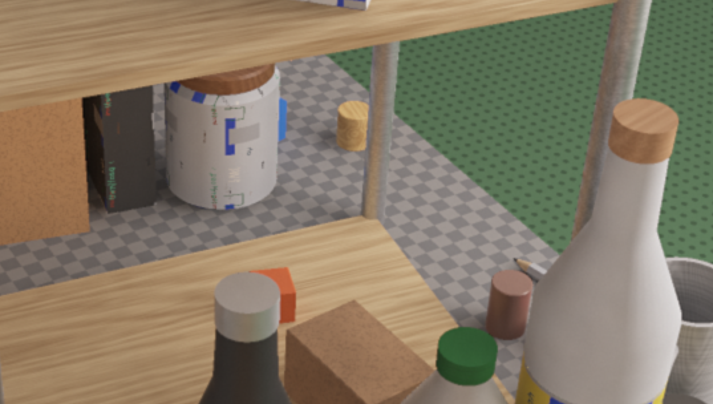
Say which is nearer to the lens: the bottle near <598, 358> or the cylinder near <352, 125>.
bottle

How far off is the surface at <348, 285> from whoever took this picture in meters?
1.046

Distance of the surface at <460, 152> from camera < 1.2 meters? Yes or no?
No.

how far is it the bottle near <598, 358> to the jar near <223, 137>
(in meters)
0.425

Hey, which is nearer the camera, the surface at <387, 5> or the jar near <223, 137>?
surface at <387, 5>

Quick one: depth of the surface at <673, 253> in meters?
2.467

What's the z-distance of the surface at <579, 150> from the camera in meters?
2.701

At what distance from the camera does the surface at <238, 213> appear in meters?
1.121

